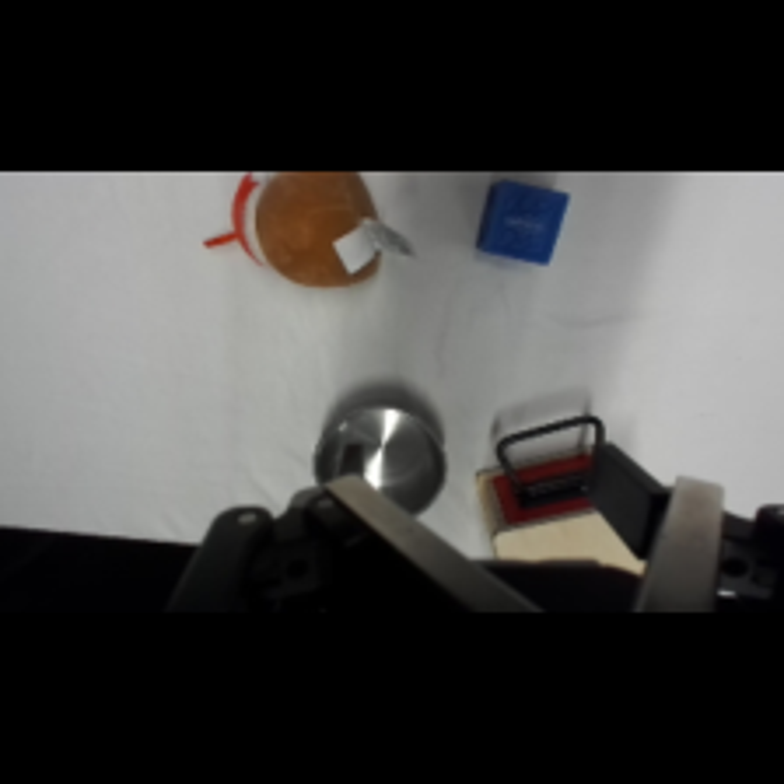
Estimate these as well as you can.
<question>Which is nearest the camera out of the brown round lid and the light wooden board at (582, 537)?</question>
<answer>brown round lid</answer>
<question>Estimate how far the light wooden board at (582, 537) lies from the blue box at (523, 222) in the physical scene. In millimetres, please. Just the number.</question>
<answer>293</answer>
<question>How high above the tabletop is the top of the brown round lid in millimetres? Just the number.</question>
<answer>76</answer>
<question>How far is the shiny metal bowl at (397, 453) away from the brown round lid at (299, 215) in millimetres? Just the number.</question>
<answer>250</answer>
